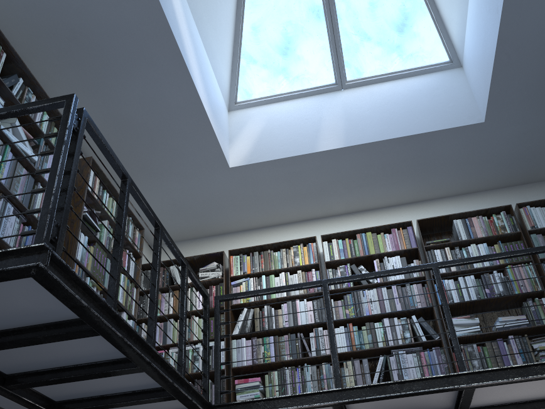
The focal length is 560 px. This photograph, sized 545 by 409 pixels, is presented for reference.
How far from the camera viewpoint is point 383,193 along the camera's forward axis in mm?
5430

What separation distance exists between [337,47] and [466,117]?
1302 mm

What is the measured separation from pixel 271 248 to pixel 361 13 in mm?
2321

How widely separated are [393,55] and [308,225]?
185 cm

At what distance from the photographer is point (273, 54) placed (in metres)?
5.13

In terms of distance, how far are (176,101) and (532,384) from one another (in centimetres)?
332

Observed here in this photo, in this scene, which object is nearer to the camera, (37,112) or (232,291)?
(37,112)

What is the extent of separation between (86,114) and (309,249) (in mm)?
2959

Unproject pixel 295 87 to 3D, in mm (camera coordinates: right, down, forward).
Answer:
(218, -1113, 5274)

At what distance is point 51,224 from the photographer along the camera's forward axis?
2202 mm

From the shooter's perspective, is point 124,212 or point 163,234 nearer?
point 124,212

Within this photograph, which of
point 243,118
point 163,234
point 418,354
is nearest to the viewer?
point 163,234

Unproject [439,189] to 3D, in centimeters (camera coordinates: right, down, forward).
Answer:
(164, -15, 543)

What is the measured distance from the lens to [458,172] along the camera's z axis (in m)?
5.23

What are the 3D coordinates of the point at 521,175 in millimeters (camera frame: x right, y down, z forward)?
(2397, -278, 5331)

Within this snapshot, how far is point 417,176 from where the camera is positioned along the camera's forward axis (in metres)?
5.23

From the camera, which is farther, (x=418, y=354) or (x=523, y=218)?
(x=523, y=218)

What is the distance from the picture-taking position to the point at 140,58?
3909 mm

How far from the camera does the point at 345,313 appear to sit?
481 cm

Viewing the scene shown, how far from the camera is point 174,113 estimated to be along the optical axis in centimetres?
436

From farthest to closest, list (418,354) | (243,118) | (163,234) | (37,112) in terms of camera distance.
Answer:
(243,118)
(418,354)
(163,234)
(37,112)

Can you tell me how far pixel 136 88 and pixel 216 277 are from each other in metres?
1.96

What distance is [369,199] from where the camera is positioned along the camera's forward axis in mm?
5491
